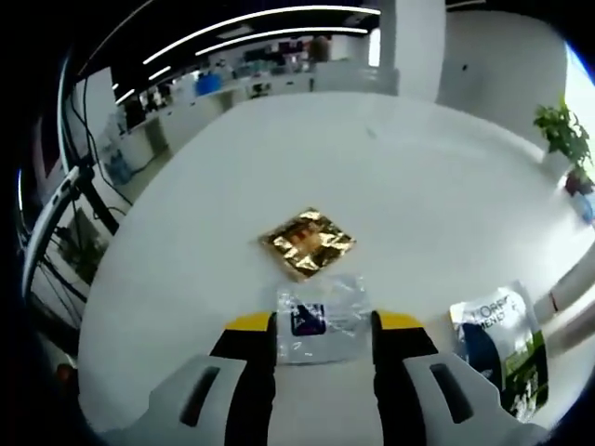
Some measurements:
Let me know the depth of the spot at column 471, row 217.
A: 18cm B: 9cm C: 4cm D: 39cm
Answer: A
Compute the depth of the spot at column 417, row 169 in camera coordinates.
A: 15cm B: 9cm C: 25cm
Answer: C
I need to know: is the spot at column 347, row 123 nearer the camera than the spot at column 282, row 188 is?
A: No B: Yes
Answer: A
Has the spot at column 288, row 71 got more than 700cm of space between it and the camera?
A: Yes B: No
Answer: B
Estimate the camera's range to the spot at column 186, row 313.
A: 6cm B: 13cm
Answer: B
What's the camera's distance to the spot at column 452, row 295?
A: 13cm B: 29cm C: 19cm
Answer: A
